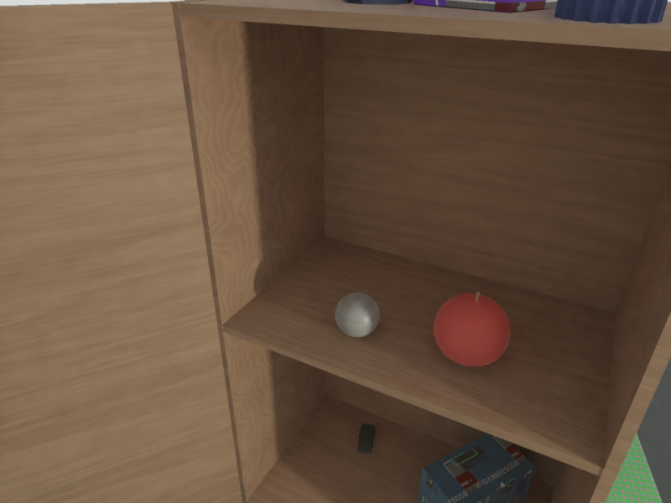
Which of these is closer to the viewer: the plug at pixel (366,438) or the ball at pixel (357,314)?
The ball.

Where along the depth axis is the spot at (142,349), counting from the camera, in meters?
About 0.482 m.

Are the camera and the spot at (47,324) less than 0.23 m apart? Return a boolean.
False

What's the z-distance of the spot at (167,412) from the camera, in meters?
About 0.531 m.

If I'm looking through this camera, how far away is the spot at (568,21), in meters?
About 0.268 m.

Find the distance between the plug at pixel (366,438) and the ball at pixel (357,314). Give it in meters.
About 0.339 m.

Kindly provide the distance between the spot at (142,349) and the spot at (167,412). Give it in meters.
About 0.092 m.

